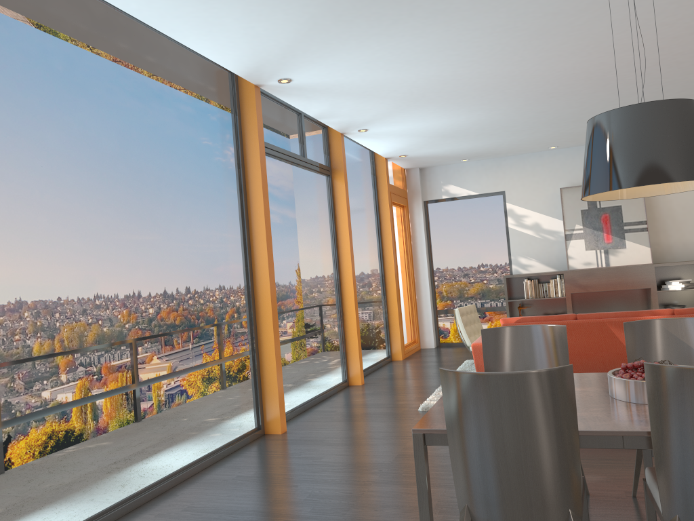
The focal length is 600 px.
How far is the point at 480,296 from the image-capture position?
33.9 ft

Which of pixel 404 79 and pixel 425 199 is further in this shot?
pixel 425 199

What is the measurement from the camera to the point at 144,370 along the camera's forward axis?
13.2 ft

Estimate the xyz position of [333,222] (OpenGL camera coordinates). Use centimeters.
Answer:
(-16, 41, -749)

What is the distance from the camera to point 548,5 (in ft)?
14.0

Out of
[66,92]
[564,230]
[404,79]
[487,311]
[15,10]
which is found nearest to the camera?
[15,10]

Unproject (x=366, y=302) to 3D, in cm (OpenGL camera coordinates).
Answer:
(27, -67, -849)

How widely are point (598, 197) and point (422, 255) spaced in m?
7.59

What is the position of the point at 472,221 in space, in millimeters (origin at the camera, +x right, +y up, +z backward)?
(2163, 583, -10394)

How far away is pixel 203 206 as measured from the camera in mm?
4849

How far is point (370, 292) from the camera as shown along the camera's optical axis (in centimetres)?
870

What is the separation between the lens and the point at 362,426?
5.38m

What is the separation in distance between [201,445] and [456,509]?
6.81 feet

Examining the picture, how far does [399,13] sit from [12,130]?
259cm

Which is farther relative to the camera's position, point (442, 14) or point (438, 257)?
point (438, 257)

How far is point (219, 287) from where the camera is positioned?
4.97 m

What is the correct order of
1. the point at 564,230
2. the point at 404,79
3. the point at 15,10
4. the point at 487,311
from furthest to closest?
the point at 487,311 > the point at 564,230 > the point at 404,79 > the point at 15,10

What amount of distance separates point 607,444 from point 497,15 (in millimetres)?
3285

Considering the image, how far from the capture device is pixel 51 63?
11.5ft

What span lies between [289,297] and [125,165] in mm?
2549

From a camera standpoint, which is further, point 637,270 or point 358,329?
point 637,270

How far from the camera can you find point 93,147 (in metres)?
3.75

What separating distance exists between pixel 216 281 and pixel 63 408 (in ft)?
5.81
